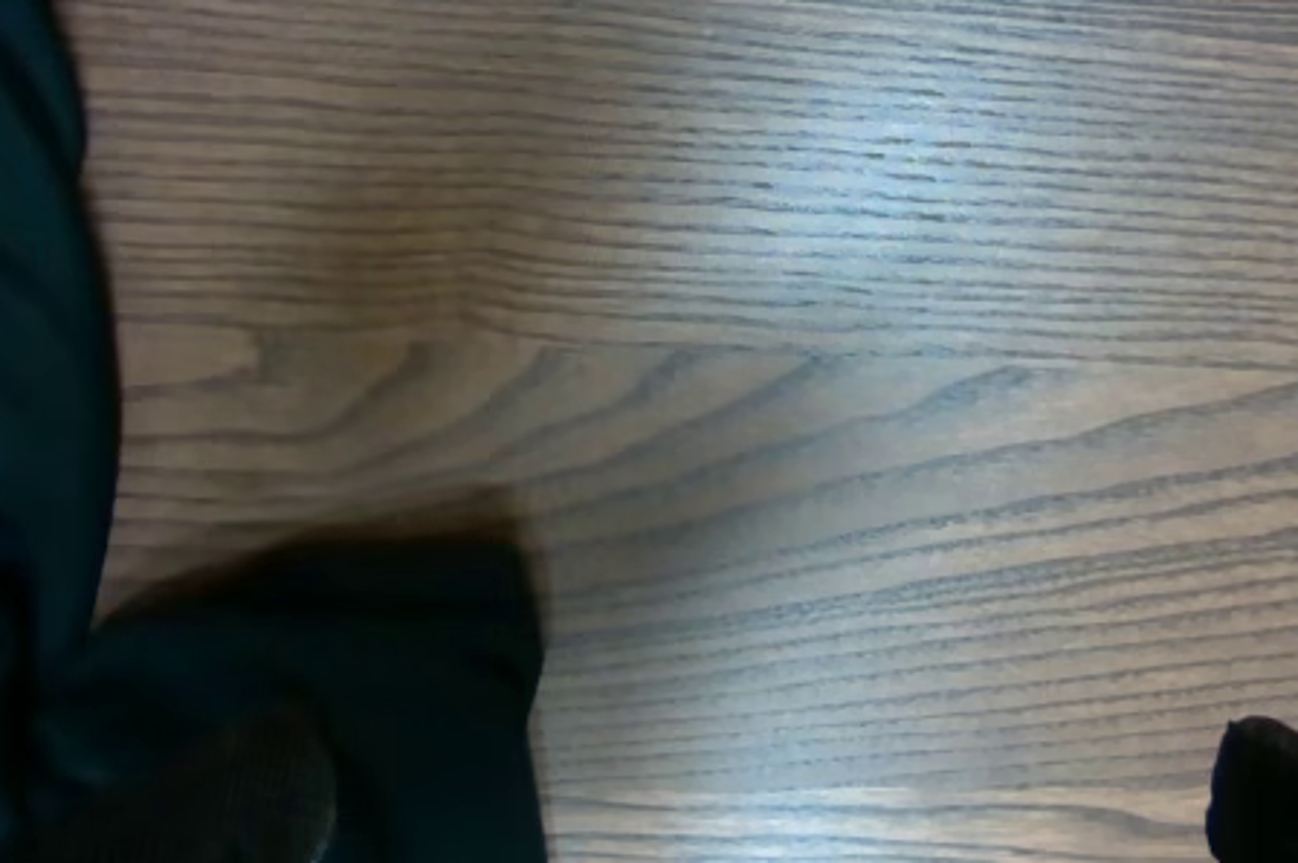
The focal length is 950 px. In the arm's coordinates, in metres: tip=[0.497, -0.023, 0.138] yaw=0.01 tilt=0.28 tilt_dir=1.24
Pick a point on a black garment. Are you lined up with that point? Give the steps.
Black garment: pixel (10, 710)
Going straight down, the gripper lands at: (711, 447)
Offset right in the picture ≈ -0.161 m
Offset up in the picture ≈ -0.055 m
Picture right, in the arm's axes = (cos(yaw), sin(yaw)) = (cos(0.01), sin(0.01)) = (1.000, 0.010)
Picture up, in the arm's axes = (-sin(yaw), cos(yaw)) = (-0.010, 1.000)
Move = offset right × picture right + offset up × picture up = -0.161 × (1.000, 0.010) + (-0.055) × (-0.010, 1.000) = (-0.160, -0.057) m
Target = tip + move = (0.497, -0.023) + (-0.160, -0.057) = (0.337, -0.080) m
Length of the move = √((-0.160)² + (-0.057)²) = 0.170 m
Lined up (within 0.02 m)? 0.170 ≥ 0.02, so no
